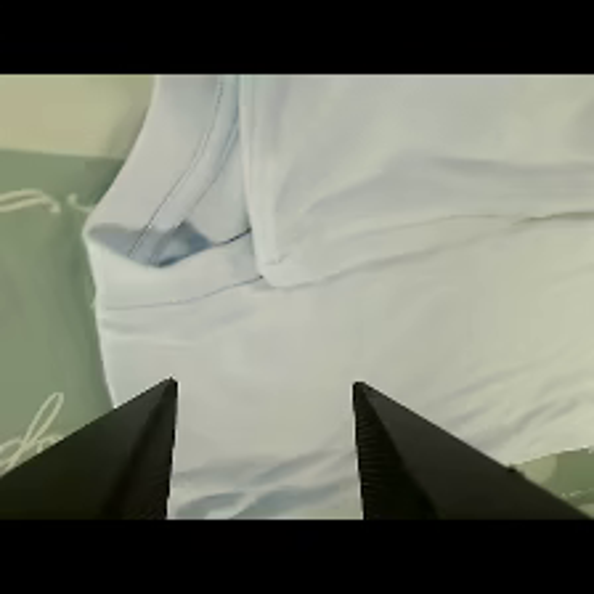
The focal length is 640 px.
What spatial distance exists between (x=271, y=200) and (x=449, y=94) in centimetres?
8.9

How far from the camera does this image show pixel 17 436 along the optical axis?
276 mm

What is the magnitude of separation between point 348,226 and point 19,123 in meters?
0.14

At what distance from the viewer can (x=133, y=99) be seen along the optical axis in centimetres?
21.7

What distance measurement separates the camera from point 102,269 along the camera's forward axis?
248 mm

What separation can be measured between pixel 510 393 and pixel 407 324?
12.8 cm

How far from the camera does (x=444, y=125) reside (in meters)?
0.28

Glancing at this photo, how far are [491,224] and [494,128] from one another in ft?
0.18

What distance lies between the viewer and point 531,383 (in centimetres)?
43.0

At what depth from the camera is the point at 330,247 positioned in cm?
29.2

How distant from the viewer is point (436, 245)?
1.048ft

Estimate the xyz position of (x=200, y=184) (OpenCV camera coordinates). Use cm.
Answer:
(-2.9, -4.8, 24.6)

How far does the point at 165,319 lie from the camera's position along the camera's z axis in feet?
0.90

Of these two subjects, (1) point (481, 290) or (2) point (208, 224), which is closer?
(2) point (208, 224)

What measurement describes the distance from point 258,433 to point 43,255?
0.16 metres

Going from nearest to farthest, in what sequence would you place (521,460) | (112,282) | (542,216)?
(112,282) → (542,216) → (521,460)

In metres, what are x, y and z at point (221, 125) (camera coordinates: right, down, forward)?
(-0.020, -0.067, 0.236)

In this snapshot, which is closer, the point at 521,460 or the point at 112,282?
the point at 112,282

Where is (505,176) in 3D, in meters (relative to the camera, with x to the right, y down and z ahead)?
(0.112, -0.064, 0.312)

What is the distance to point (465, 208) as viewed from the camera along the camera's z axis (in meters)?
0.31

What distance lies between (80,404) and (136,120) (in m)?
0.13

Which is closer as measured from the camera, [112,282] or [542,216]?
[112,282]

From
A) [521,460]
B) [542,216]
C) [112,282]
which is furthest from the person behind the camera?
[521,460]
